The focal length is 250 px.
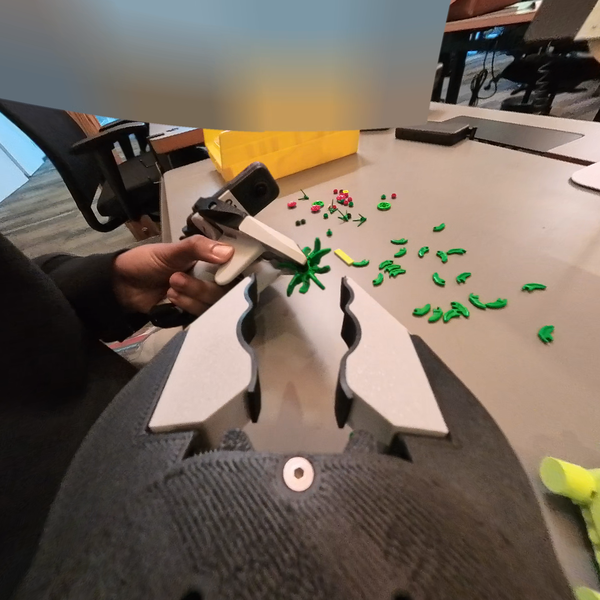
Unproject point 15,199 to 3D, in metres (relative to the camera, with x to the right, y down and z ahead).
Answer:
(-3.703, -1.313, 3.280)

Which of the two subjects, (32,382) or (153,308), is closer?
(32,382)

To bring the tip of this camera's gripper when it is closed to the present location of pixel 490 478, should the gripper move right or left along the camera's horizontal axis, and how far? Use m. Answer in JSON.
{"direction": "right", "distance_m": 0.040}

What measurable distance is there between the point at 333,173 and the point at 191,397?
19.74 inches

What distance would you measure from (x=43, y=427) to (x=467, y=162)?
0.601m

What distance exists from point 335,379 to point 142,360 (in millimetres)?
222

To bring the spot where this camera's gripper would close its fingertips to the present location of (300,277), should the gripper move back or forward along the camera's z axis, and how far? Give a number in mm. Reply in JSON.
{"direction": "forward", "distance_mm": 27}

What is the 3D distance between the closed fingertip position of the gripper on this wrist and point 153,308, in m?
0.154

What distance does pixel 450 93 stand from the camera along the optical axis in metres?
1.981

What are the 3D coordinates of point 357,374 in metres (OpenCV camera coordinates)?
(0.017, 0.022, 0.076)

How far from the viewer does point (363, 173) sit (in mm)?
460

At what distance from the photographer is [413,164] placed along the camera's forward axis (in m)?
0.451

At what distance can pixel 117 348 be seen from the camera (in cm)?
31.7

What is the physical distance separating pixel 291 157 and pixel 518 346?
0.460 meters

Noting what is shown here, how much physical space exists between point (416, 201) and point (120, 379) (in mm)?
416

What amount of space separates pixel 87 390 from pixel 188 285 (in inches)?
4.45

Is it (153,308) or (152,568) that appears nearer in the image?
(152,568)

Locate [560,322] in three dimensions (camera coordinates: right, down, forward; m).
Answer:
(0.211, 0.018, 0.204)

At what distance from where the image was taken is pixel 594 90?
241.9cm

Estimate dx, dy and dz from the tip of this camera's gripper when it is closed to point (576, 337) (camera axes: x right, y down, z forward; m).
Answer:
(0.212, 0.043, 0.041)

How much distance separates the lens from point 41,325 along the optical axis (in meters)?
0.180

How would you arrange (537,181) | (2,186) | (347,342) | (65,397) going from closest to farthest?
(347,342) → (65,397) → (537,181) → (2,186)

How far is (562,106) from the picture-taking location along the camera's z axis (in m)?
2.256

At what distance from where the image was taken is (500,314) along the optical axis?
21.8 cm

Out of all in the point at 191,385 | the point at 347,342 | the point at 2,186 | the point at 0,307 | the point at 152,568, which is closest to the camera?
the point at 152,568

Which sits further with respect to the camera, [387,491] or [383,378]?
[383,378]

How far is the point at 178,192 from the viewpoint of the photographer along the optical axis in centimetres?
53.9
